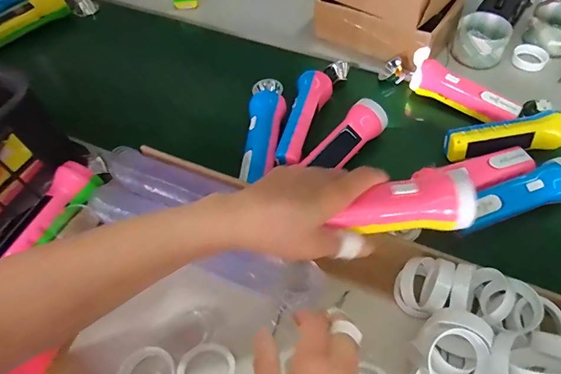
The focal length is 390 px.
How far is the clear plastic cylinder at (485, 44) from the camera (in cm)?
64.0
